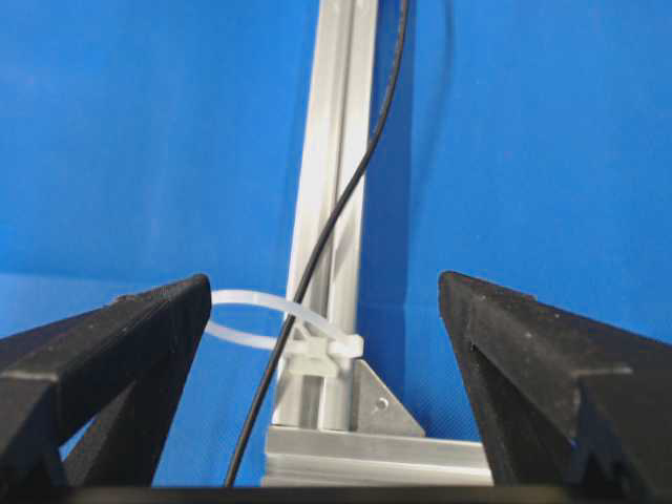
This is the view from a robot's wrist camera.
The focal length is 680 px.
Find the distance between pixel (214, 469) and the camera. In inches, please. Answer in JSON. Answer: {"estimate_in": 10.8}
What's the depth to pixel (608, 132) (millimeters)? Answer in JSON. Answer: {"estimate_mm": 350}
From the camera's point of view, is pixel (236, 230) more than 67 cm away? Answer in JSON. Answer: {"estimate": false}
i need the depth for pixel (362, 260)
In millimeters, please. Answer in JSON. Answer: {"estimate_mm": 316}
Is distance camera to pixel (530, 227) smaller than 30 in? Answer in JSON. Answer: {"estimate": true}
